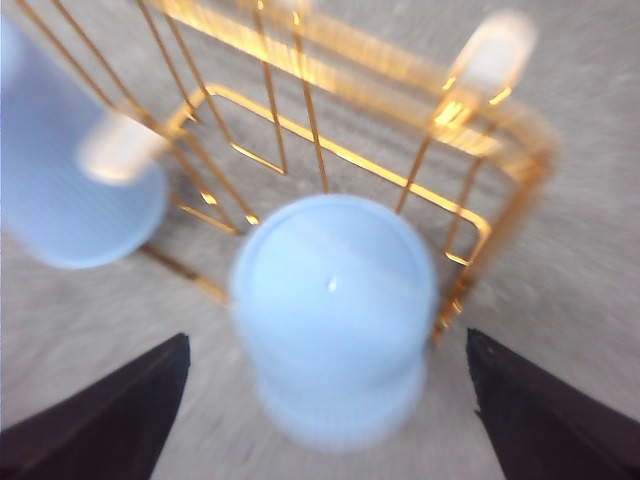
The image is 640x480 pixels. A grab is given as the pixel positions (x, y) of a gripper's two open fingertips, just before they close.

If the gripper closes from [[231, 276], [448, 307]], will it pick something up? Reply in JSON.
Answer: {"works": true}

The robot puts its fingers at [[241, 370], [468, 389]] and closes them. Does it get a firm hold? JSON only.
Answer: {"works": false, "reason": "slips"}

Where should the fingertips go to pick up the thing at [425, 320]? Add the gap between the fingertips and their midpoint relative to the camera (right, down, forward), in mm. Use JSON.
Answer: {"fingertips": [[235, 357], [448, 281]], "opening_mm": 90, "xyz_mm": [6, 32, 180]}

